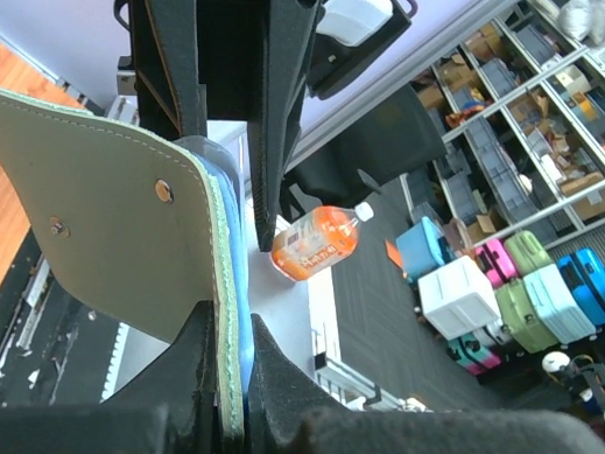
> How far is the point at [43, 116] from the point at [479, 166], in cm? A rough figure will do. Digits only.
536
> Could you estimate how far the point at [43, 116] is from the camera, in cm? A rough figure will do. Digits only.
13
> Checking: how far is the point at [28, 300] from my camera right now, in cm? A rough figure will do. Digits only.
52
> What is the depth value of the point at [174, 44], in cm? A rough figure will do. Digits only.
15
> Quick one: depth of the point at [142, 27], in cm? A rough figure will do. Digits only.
17
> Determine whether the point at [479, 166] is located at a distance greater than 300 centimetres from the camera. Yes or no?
yes
